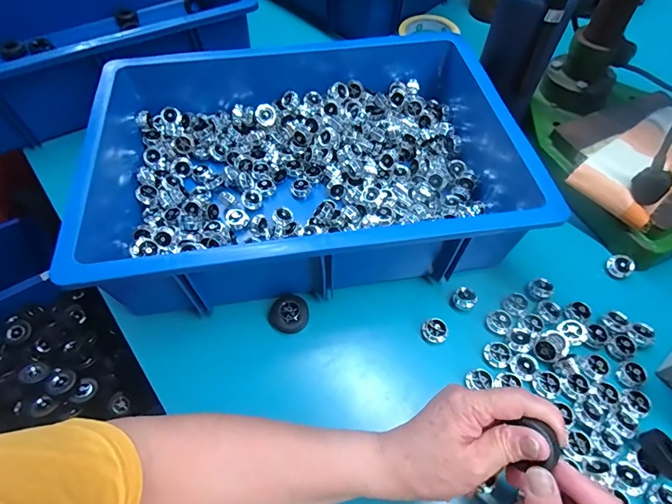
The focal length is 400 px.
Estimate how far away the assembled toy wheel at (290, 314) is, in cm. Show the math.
Endpoints: (267, 315), (309, 315)
Real span ≈ 4.3 cm
Span in pixels = 309 - 267 = 42 px
Distance from the camera = focal length · real span / span in pixels = 400 · 4.3 / 42 = 41.0 cm
